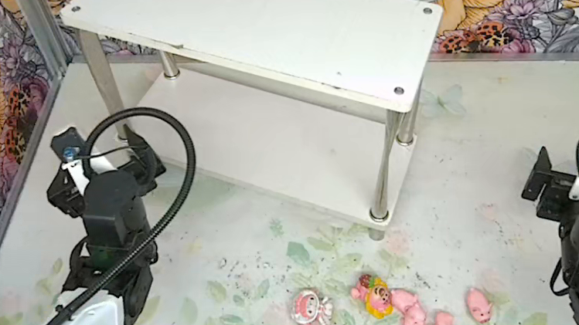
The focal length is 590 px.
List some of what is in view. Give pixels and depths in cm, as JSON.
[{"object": "pink bear yellow flower toy", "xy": [376, 292], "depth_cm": 87.6}, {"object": "white hooded pink doll toy", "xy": [308, 309], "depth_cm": 85.5}, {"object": "white two-tier shelf", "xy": [312, 89], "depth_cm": 72.7}, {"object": "pink pig toy", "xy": [478, 301], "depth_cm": 88.5}, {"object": "pink pig toy", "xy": [444, 323], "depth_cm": 86.3}, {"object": "pink pig toy", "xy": [408, 301], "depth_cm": 88.4}]
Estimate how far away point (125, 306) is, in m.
0.62
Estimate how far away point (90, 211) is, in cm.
62.3
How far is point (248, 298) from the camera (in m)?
0.90
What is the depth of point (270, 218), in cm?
99.5
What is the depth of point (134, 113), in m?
0.67
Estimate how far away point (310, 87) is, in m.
0.73
